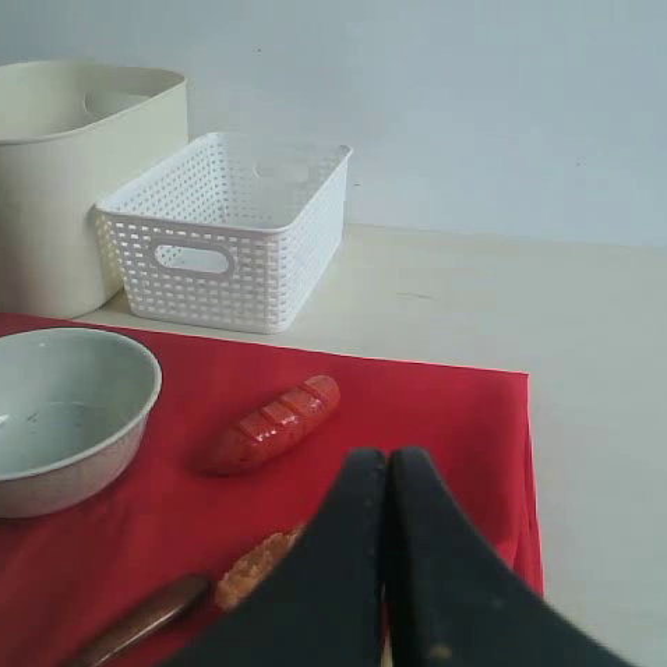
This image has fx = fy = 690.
To grasp the cloth near (413, 405), the jaws have to slide right.
In the gripper's forward direction, the gap from the tips to the cloth near (413, 405) measures 281 millimeters.
